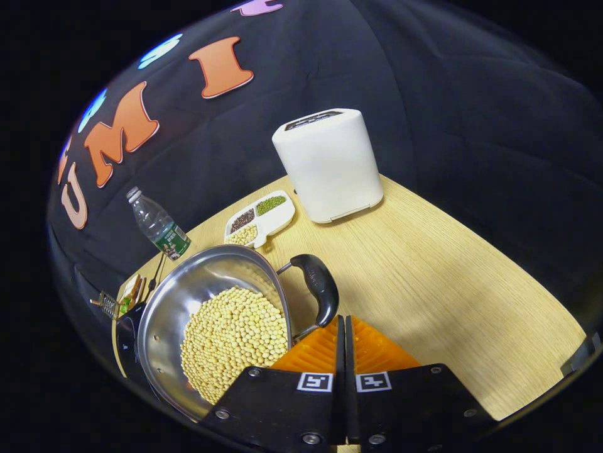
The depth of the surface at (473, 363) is 7.7 centimeters.
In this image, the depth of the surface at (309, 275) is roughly 13.1 centimeters.
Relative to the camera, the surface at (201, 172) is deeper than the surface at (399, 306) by 40.4 centimeters.
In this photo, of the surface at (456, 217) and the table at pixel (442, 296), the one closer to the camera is the table at pixel (442, 296).
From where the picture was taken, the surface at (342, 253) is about 24.3 centimeters away.
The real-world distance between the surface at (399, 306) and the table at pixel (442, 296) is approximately 4.4 centimeters.
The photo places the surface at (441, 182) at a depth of 56.9 centimeters.
